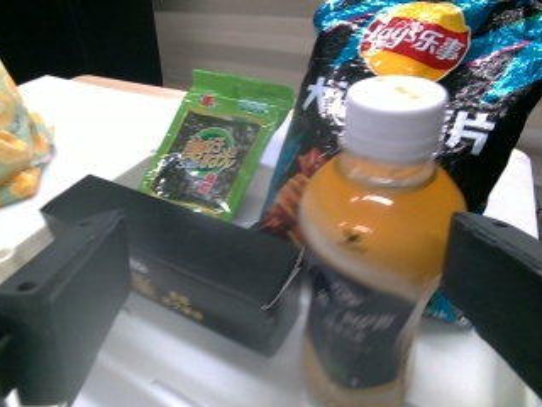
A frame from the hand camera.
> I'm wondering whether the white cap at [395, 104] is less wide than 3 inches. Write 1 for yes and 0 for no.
1
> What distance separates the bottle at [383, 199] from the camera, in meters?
Around 0.124 meters.
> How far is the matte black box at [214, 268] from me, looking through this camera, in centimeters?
Around 20.9 centimeters.
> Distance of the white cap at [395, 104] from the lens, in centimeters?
Around 11.1 centimeters.
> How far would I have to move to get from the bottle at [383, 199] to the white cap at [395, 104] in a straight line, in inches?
Around 1.2 inches.
